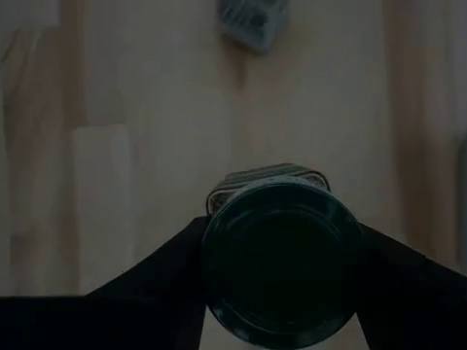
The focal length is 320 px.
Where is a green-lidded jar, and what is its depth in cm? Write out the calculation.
Position in the image: (283, 249)
Edges: (202, 256), (360, 256)
Span in pixels = 360 − 202 = 158 px
Actual span ≈ 4.0 cm
Distance from the camera = focal length × actual span ÷ span in pixels = 320 × 4.0 ÷ 158 = 8.1 cm
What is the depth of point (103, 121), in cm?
23.9
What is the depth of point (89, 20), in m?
0.240
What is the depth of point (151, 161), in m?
0.240
